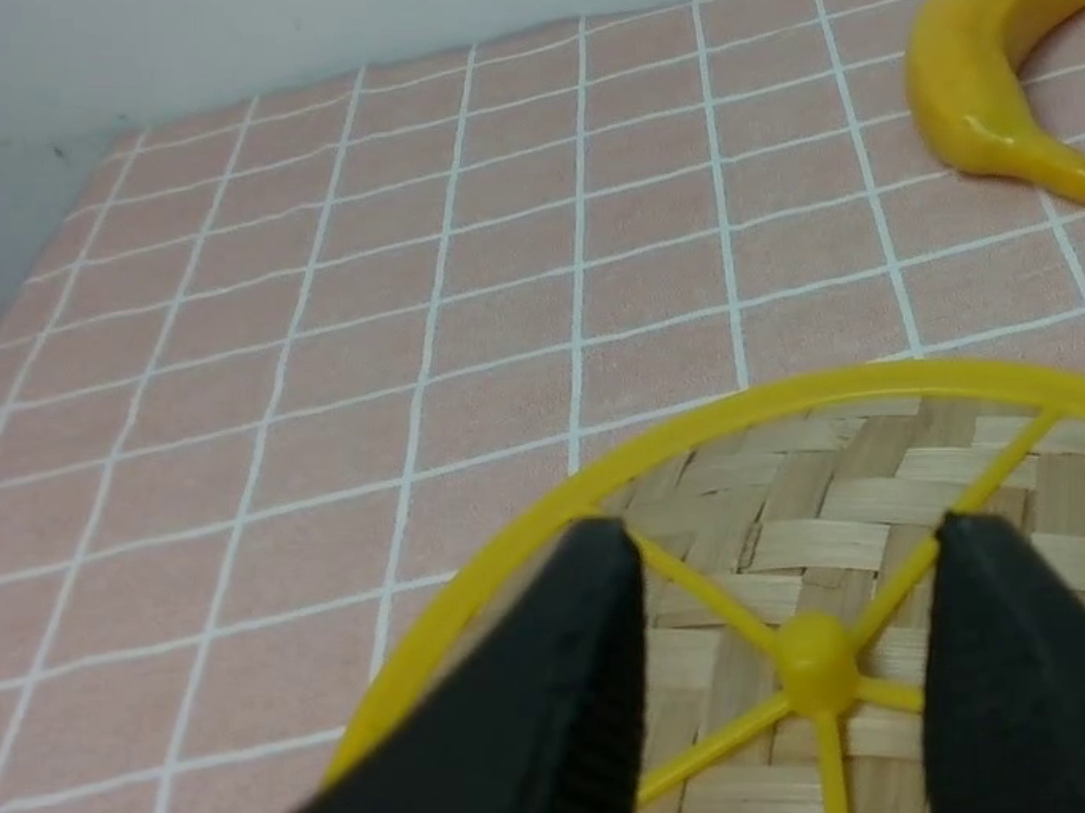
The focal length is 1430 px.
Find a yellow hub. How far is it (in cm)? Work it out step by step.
Position in the image: (815, 646)
Edges: (809, 611), (823, 715)
Apparent size = √((823 - 809)² + (715 - 611)²) = 105 px
True size ≈ 1.8 cm
Depth = focal length · true size / apparent size = 1430 · 1.8 / 105 = 24.5 cm
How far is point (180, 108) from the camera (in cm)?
55.2
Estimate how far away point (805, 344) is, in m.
0.367
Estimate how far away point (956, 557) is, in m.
0.106
